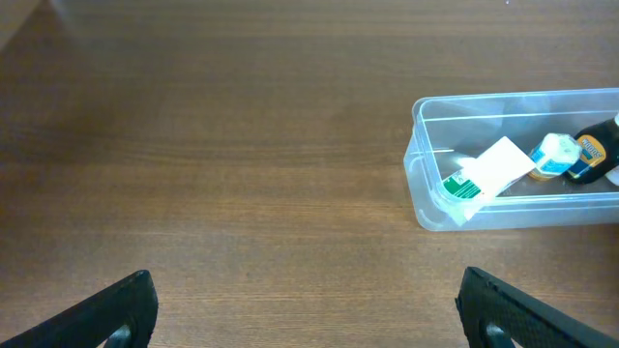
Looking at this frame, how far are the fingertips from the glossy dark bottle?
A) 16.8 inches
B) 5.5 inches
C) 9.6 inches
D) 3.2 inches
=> A)
